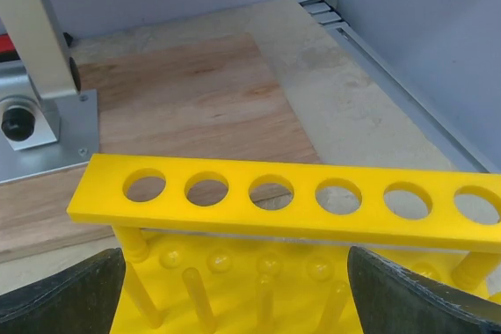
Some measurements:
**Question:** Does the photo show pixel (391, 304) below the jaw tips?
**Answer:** yes

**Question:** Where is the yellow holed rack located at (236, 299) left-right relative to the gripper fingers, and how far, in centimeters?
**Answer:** 0.1 right

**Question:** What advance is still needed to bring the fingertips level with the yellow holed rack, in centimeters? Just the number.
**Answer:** 3.1

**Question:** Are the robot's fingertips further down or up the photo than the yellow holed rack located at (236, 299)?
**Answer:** up

